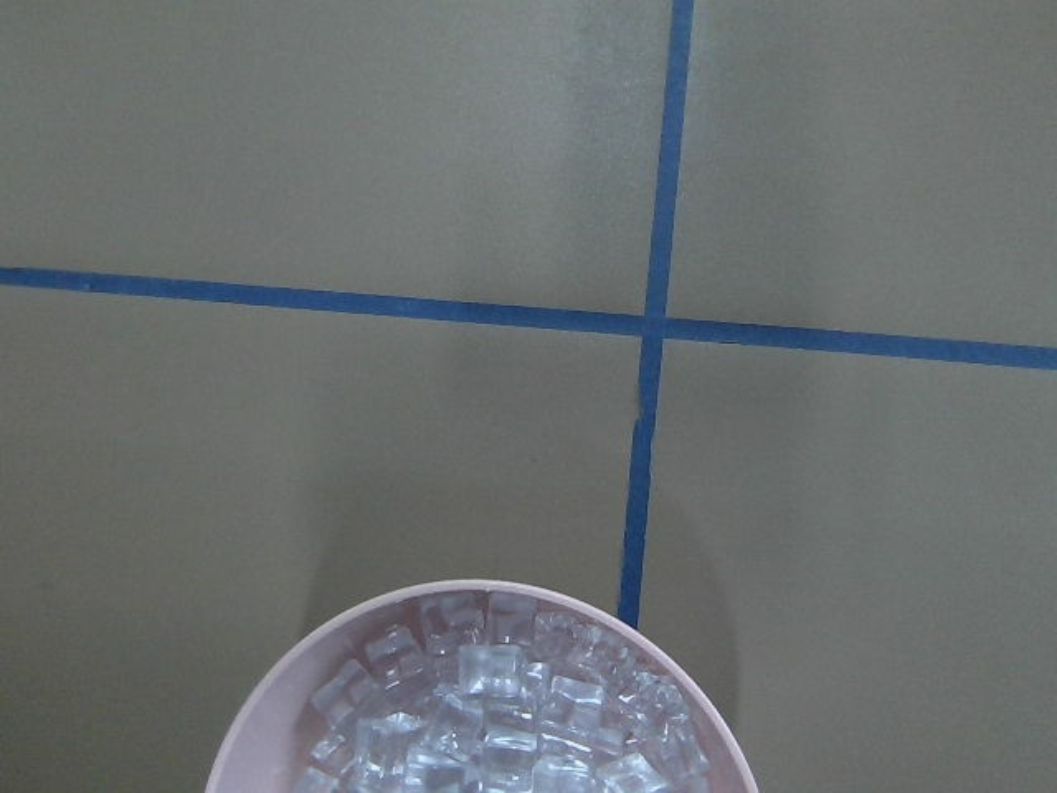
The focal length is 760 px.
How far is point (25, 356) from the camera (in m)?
0.394
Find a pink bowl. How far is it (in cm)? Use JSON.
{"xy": [273, 731], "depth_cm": 29.8}
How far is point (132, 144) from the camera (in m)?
0.397
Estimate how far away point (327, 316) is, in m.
0.382
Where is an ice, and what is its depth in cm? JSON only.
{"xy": [489, 668], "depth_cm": 29.5}
